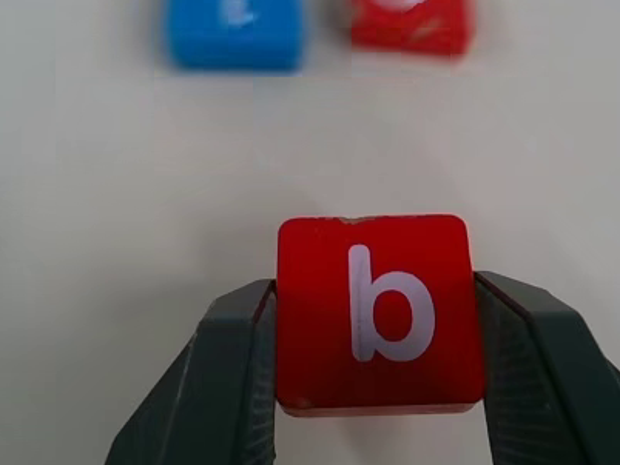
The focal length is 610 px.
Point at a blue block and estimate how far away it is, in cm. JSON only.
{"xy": [236, 11], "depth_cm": 15.2}
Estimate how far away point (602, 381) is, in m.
0.067
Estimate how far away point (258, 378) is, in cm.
7.2
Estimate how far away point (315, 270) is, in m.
0.098
